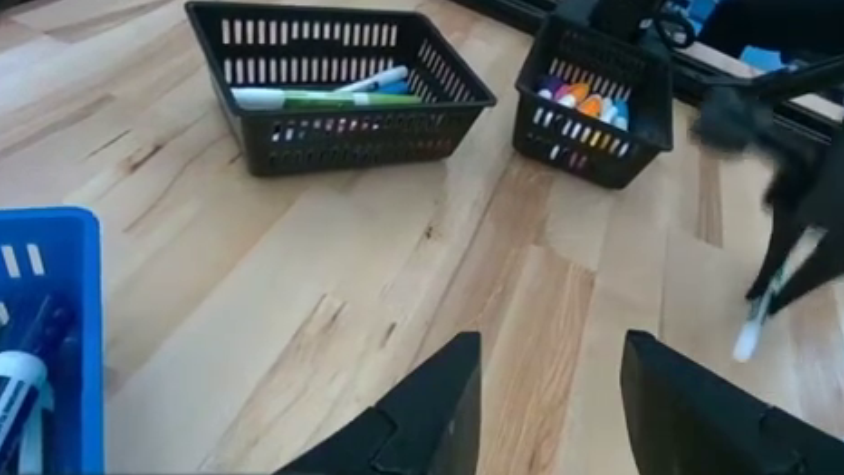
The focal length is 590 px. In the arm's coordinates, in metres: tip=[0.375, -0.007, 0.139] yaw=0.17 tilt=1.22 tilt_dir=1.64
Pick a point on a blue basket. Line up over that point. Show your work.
Blue basket: pixel (37, 243)
Going straight down, the gripper lands: below the picture
Error right in the picture ≈ -0.158 m
Error up in the picture ≈ 0.090 m
Picture right, in the arm's axes = (cos(yaw), sin(yaw)) = (cos(0.17), sin(0.17)) = (0.986, 0.169)
Picture up, in the arm's axes = (-sin(yaw), cos(yaw)) = (-0.169, 0.986)
Move = error right × picture right + error up × picture up = -0.158 × (0.986, 0.169) + 0.090 × (-0.169, 0.986) = (-0.171, 0.062) m
Target = tip + move = (0.375, -0.007) + (-0.171, 0.062) = (0.204, 0.055) m
Distance to move = √((-0.171)² + 0.062²) = 0.182 m
Lined up before the move (within 0.02 m)? 0.182 ≥ 0.02, so no
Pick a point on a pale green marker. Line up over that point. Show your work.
Pale green marker: pixel (254, 98)
Going straight down, the gripper lands: below the picture
Error right in the picture ≈ -0.126 m
Error up in the picture ≈ 0.230 m
Picture right, in the arm's axes = (cos(yaw), sin(yaw)) = (cos(0.17), sin(0.17)) = (0.986, 0.169)
Picture up, in the arm's axes = (-sin(yaw), cos(yaw)) = (-0.169, 0.986)
Move = error right × picture right + error up × picture up = -0.126 × (0.986, 0.169) + 0.230 × (-0.169, 0.986) = (-0.163, 0.205) m
Target = tip + move = (0.375, -0.007) + (-0.163, 0.205) = (0.212, 0.198) m
Distance to move = √((-0.163)² + 0.205²) = 0.262 m
Lined up before the move (within 0.02 m)? 0.262 ≥ 0.02, so no
